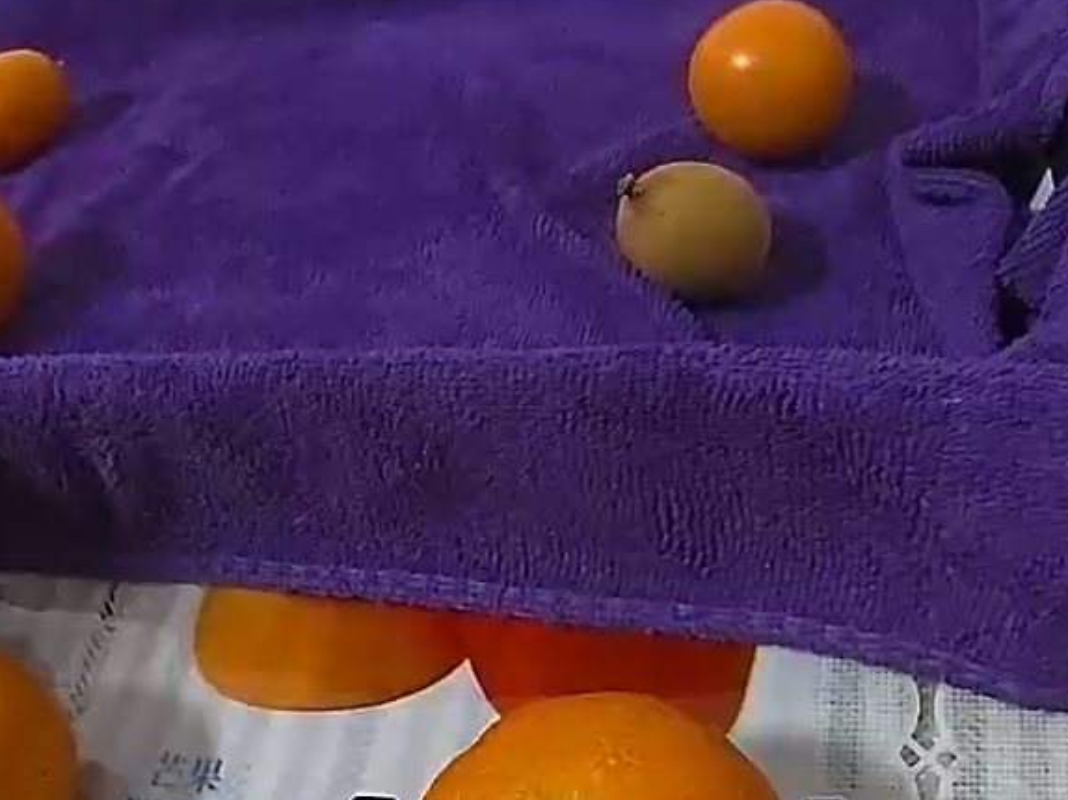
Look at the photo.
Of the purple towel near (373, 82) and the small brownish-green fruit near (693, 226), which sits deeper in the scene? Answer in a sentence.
Between the purple towel near (373, 82) and the small brownish-green fruit near (693, 226), the more distant from the lens is the purple towel.
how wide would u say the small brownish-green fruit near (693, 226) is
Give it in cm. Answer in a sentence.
The breadth of the small brownish-green fruit near (693, 226) is about 2.5cm.
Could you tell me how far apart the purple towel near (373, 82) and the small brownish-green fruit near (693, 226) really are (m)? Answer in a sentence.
distance from the purple towel near (373, 82) to the small brownish-green fruit near (693, 226) is roughly 0.135m
